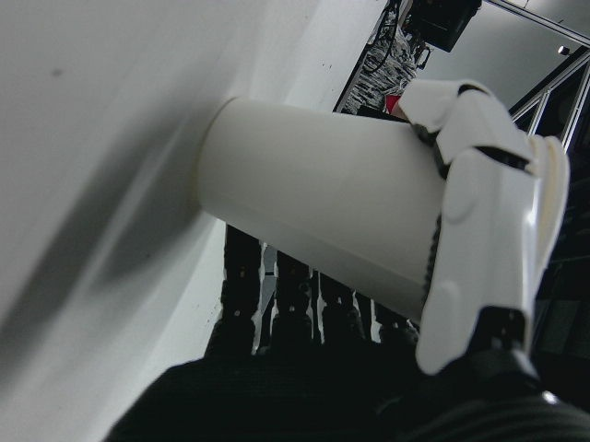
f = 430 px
Say how far the spot at (292,208) is from the spot at (53,115). In centimetres, please. 7.1 cm
What distance is the spot at (62,351) from the camera at? In centimetres, please. Somewhere near 13.1 cm.
Does the spot at (159,136) lie beyond 9 cm of the camera? (yes/no) yes
Depth-wise, the spot at (292,208) or the spot at (53,115): which comes first? The spot at (53,115), it seems.
hey which is further back, the spot at (312,63) or the spot at (337,261) The more distant is the spot at (312,63).
How far off is the spot at (290,121) from whoever took this picture? In centimetres, please. Roughly 15.9 cm from the viewpoint.
Estimate, in the real 3D scene, the distance from the spot at (312,63) to the spot at (337,261). In centimetres, please. Close to 20.4 cm.
